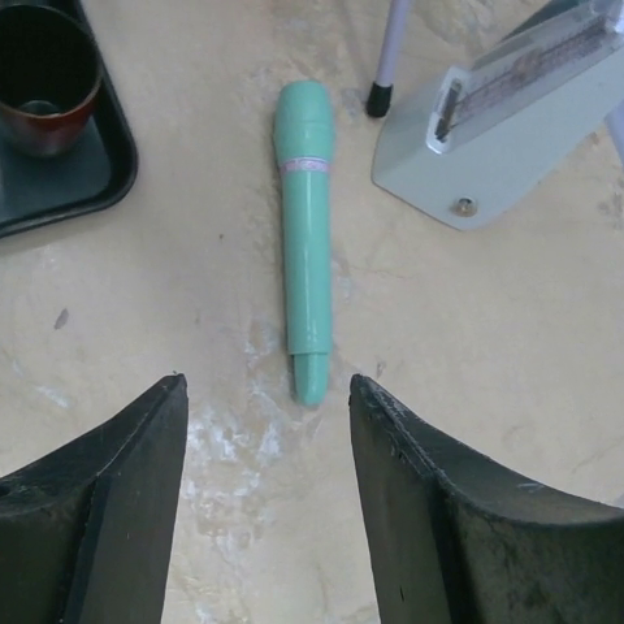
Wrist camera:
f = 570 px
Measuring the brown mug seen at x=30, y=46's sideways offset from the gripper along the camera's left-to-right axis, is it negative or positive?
Negative
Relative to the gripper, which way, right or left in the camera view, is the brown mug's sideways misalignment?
Left
